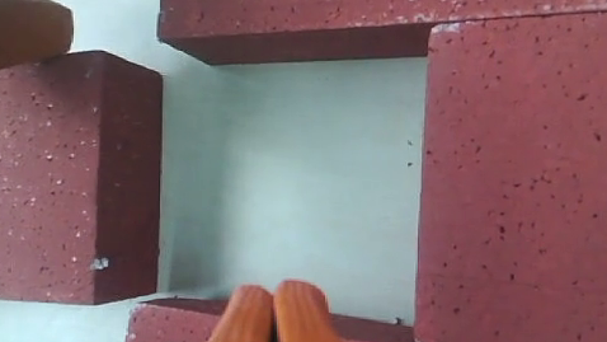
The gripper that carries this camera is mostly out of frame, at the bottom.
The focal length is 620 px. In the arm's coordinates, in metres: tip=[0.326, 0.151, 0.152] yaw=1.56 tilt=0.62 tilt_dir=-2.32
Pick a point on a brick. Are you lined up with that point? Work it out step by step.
Brick: pixel (553, 225)
Where the gripper would land, going straight down: (424, 270)
Gap right in the image ≈ 0.042 m
Gap up in the image ≈ 0.018 m
Image right, in the arm's axes = (cos(yaw), sin(yaw)) = (cos(1.56), sin(1.56)) = (0.011, 1.000)
Image up, in the arm's axes = (-sin(yaw), cos(yaw)) = (-1.000, 0.011)
Move = gap right · image right + gap up · image up = 0.042 · (0.011, 1.000) + 0.018 · (-1.000, 0.011) = (-0.018, 0.042) m
New position = tip + move = (0.326, 0.151) + (-0.018, 0.042) = (0.308, 0.193) m
Distance to move = √((-0.018)² + 0.042²) = 0.046 m
Lined up (within 0.02 m)? 0.046 ≥ 0.02, so no
